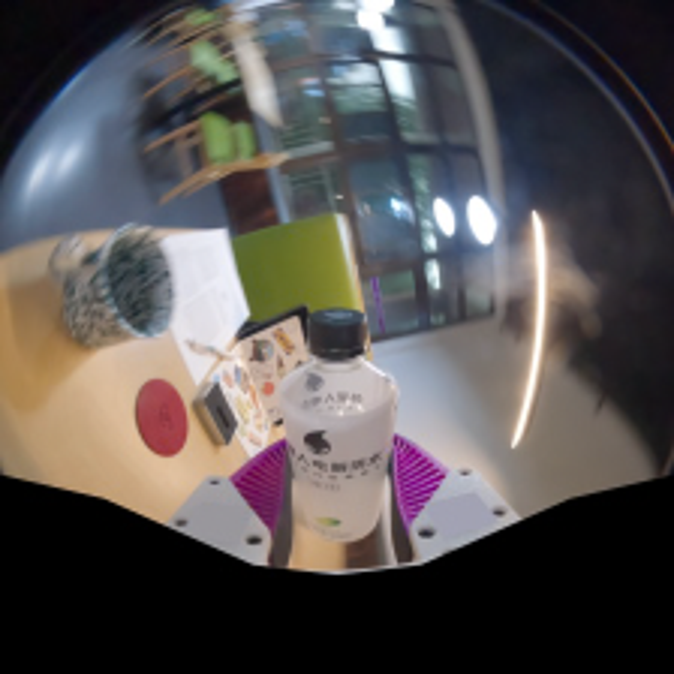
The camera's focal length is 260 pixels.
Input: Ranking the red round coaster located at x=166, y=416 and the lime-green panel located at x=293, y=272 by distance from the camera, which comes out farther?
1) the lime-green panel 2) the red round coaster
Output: 1)
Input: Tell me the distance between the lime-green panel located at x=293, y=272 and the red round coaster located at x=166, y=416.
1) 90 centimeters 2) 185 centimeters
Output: 1)
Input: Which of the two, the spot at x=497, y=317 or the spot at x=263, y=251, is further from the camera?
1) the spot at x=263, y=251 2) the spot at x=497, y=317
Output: 2)
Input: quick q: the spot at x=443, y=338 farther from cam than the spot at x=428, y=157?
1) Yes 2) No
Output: 1)
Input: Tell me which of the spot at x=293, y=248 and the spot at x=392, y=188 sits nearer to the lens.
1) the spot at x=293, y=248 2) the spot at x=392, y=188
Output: 1)
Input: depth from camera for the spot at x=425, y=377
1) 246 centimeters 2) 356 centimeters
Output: 1)
